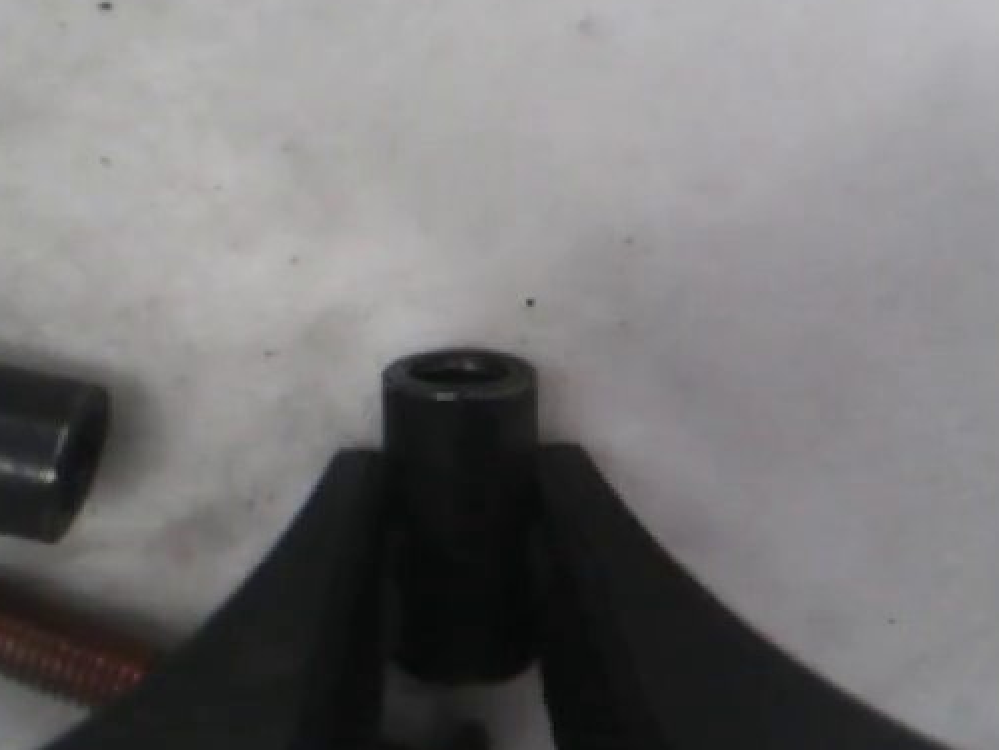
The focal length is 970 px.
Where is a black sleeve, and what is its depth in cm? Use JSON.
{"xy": [457, 499], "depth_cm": 10.5}
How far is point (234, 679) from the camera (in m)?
0.071
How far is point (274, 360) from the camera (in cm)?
12.0
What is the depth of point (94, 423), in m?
0.113
